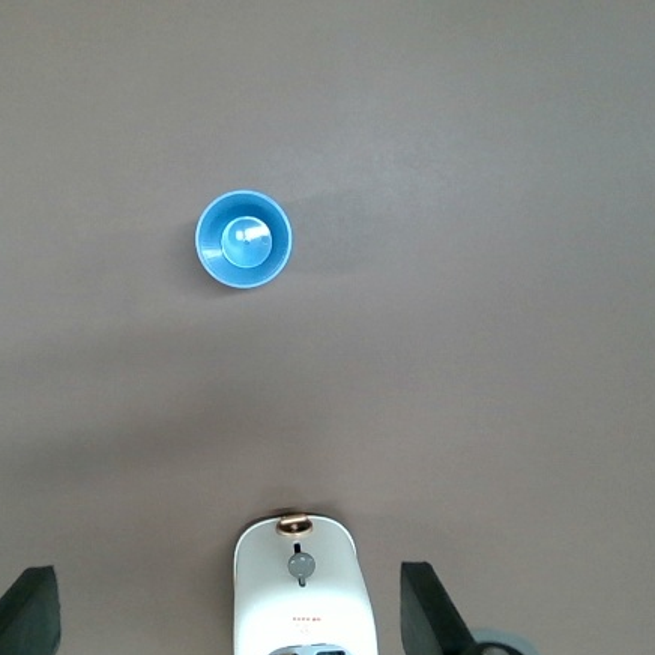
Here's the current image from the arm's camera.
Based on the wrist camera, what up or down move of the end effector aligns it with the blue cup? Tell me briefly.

Just 0.135 meters up.

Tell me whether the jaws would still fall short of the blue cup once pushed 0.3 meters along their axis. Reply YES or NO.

YES

